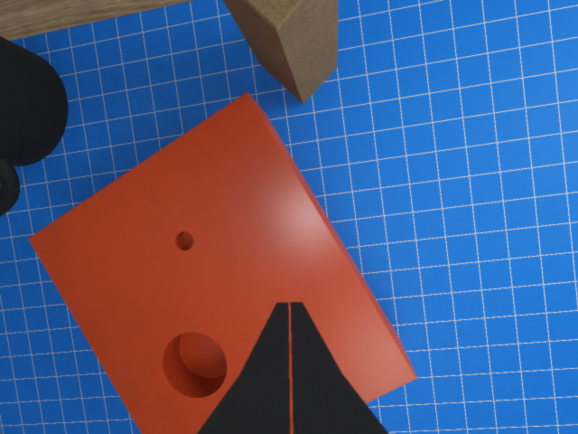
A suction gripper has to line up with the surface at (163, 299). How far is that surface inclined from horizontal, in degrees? 0 deg
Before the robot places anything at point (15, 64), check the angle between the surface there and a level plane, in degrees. 89 deg
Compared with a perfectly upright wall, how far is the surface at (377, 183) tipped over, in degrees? 90 deg
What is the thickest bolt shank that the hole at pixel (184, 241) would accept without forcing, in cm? 1.0 centimetres
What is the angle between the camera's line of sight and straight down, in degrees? 8 deg
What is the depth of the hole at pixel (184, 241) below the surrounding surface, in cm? 0.8 centimetres
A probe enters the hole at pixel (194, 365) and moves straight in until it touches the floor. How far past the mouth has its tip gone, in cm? 2.2 centimetres
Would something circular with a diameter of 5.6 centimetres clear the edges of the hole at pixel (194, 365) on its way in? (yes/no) no
